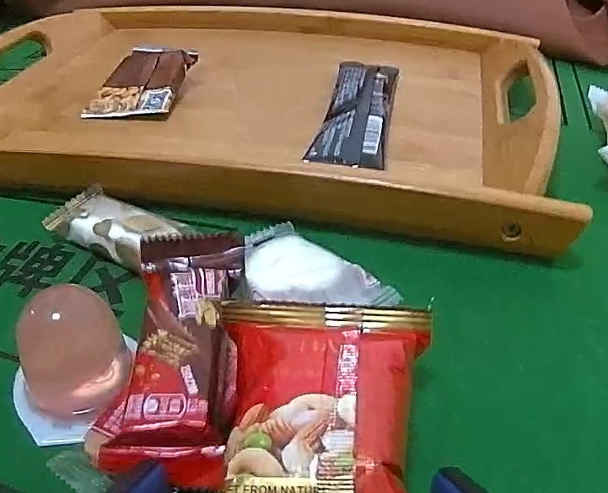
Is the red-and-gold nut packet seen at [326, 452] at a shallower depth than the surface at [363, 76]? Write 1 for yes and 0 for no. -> 1
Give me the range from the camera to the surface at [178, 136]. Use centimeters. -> 32.1 centimeters
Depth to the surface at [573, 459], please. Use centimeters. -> 17.2 centimeters
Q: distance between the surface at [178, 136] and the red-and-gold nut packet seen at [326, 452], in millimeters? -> 223 millimeters
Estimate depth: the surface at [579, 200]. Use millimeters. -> 296 millimeters
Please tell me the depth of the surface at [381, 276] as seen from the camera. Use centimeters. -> 24.3 centimeters
